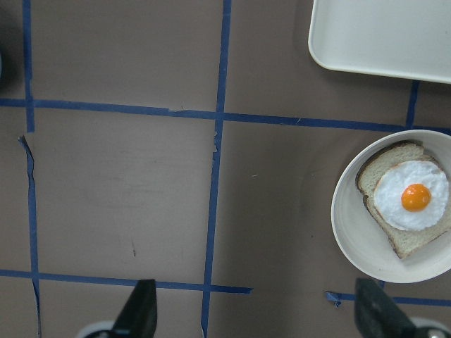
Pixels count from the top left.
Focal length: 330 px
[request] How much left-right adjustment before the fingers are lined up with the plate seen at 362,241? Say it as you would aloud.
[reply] Right seventeen centimetres.
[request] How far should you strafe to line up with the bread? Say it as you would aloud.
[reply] Right twenty-two centimetres.
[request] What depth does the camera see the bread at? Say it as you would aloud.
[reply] Forty-two centimetres.
